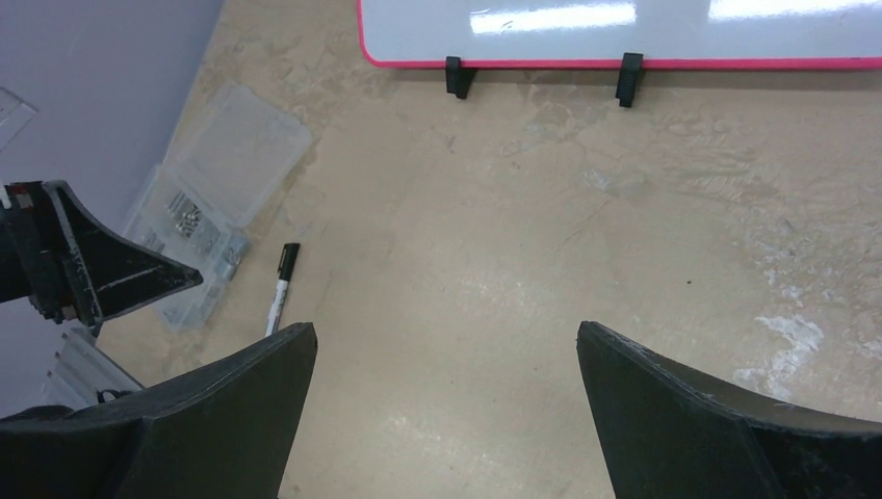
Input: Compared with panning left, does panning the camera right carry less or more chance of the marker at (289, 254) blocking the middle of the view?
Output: Less
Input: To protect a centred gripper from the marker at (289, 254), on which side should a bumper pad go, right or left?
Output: Left
